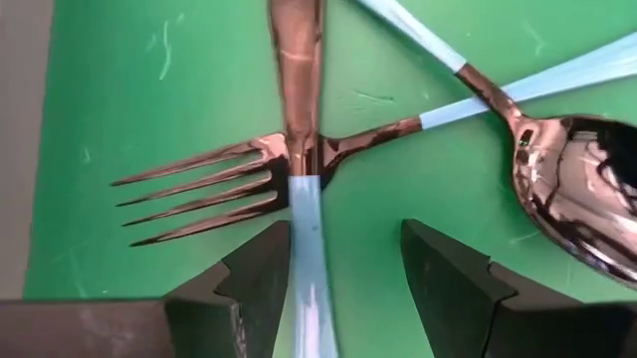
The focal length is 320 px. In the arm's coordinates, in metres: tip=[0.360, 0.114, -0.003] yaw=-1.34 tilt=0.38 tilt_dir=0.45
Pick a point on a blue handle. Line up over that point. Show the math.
Blue handle: at (310, 268)
Spot straight below the gripper: (351, 238)
Gap right in the image ~ -0.013 m
Gap up in the image ~ -0.009 m
Image right, in the arm's axes = (cos(yaw), sin(yaw)) = (cos(-1.34), sin(-1.34)) = (0.229, -0.973)
Image up, in the arm's axes = (-sin(yaw), cos(yaw)) = (0.973, 0.229)
Move = gap right * image right + gap up * image up = -0.013 * (0.229, -0.973) + (-0.009) * (0.973, 0.229) = (-0.012, 0.011) m
New position = tip + move = (0.360, 0.114) + (-0.012, 0.011) = (0.348, 0.125) m
Distance to move = sqrt((-0.012)**2 + 0.011**2) = 0.016 m
Lined up before moving (within 0.02 m)? 0.016 < 0.02, so yes
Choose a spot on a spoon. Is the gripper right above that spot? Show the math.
Spoon: at (571, 189)
Spot straight below the gripper: (351, 238)
Gap right in the image ~ 0.062 m
Gap up in the image ~ 0.016 m
Image right, in the arm's axes = (cos(yaw), sin(yaw)) = (cos(-1.34), sin(-1.34)) = (0.229, -0.973)
Image up, in the arm's axes = (-sin(yaw), cos(yaw)) = (0.973, 0.229)
Move = gap right * image right + gap up * image up = 0.062 * (0.229, -0.973) + 0.016 * (0.973, 0.229) = (0.030, -0.057) m
New position = tip + move = (0.360, 0.114) + (0.030, -0.057) = (0.390, 0.057) m
Distance to move = sqrt(0.030**2 + (-0.057)**2) = 0.064 m
Lined up (within 0.02 m)? 0.064 >= 0.02, so no
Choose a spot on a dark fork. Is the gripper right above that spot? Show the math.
Dark fork: at (278, 151)
Spot straight below the gripper: (351, 238)
Gap right in the image ~ -0.023 m
Gap up in the image ~ 0.029 m
Image right, in the arm's axes = (cos(yaw), sin(yaw)) = (cos(-1.34), sin(-1.34)) = (0.229, -0.973)
Image up, in the arm's axes = (-sin(yaw), cos(yaw)) = (0.973, 0.229)
Move = gap right * image right + gap up * image up = -0.023 * (0.229, -0.973) + 0.029 * (0.973, 0.229) = (0.023, 0.029) m
New position = tip + move = (0.360, 0.114) + (0.023, 0.029) = (0.383, 0.143) m
Distance to move = sqrt(0.023**2 + 0.029**2) = 0.037 m
Lined up (within 0.02 m)? 0.037 >= 0.02, so no
